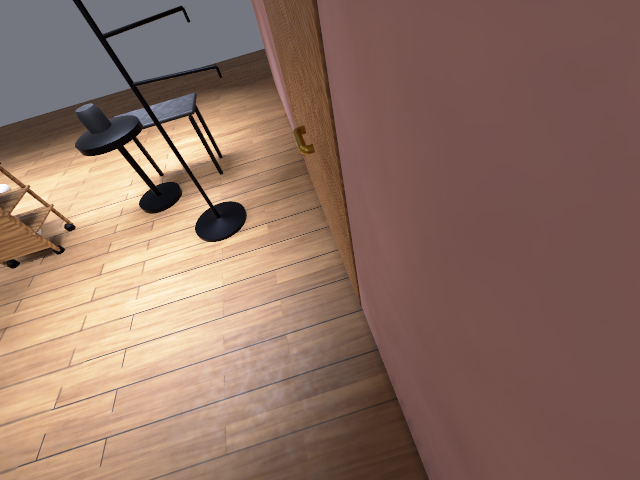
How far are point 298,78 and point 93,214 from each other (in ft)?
9.727

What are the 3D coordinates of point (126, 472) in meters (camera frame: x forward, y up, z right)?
(1.450, -1.207, -1.004)

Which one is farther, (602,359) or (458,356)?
(458,356)

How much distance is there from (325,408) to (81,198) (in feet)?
11.944

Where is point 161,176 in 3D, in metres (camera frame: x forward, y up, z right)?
(3.271, 0.744, -1.856)

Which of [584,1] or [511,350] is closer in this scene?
[584,1]

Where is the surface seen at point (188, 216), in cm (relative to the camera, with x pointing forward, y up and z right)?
(271.0, 22.8, -127.5)

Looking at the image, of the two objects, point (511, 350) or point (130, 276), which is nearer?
point (511, 350)

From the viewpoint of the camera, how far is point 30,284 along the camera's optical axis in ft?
8.201

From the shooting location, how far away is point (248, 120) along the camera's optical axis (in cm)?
380.3

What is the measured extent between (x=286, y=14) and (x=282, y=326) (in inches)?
63.19

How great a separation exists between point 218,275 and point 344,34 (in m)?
1.967

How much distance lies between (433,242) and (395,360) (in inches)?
33.93

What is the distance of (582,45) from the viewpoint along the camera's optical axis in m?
0.151

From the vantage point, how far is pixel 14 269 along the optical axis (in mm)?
2675

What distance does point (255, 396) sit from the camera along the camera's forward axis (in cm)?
157.1

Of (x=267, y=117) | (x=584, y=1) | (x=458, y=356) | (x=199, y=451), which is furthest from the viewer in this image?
(x=267, y=117)

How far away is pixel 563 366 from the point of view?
9.35 inches

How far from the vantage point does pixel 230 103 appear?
14.070 ft

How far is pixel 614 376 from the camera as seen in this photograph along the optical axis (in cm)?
19.4

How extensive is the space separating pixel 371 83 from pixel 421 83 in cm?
17.1

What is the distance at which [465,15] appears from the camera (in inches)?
8.83

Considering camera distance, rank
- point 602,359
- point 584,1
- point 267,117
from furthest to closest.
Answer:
point 267,117 → point 602,359 → point 584,1
